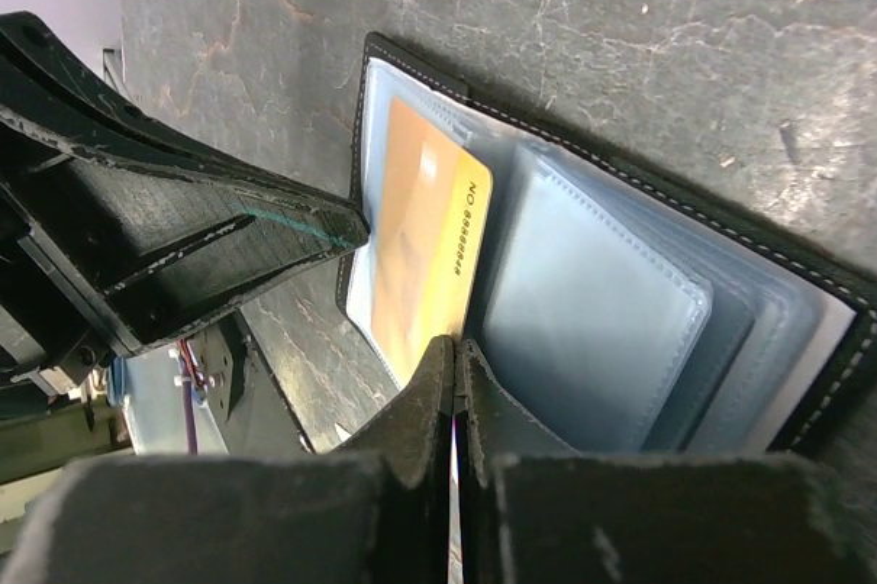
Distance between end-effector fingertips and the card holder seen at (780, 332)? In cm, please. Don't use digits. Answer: Eight centimetres
